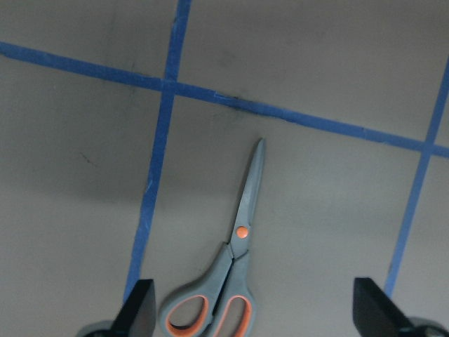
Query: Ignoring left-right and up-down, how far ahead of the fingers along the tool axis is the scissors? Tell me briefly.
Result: About 120mm, forward only.
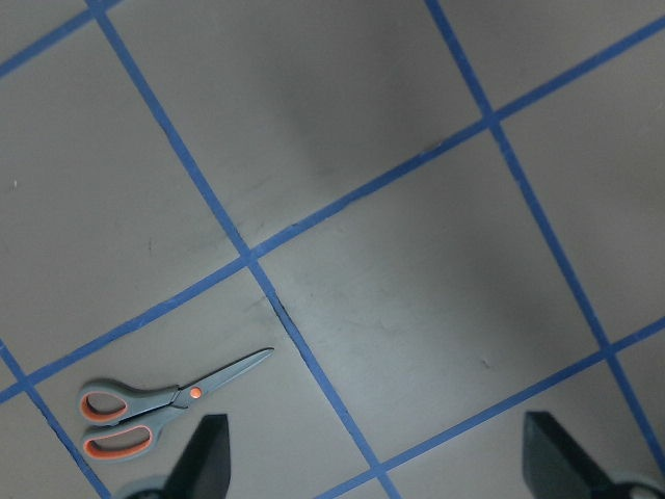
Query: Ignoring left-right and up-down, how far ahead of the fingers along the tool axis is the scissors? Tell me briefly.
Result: About 277mm, forward only.
